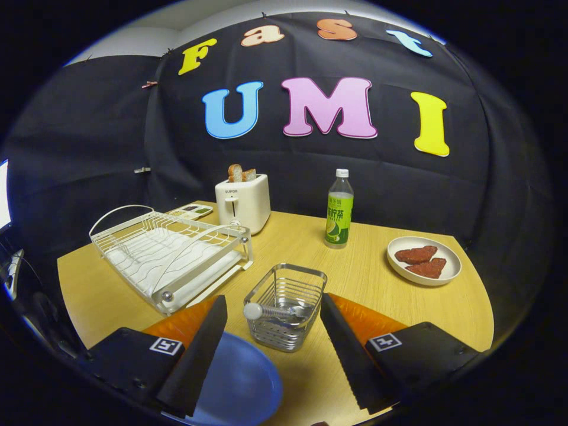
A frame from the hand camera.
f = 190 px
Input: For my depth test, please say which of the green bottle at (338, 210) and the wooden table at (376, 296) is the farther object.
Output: green bottle
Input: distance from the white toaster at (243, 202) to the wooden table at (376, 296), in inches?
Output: 15.4
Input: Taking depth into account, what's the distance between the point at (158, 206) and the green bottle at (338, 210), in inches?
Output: 39.2
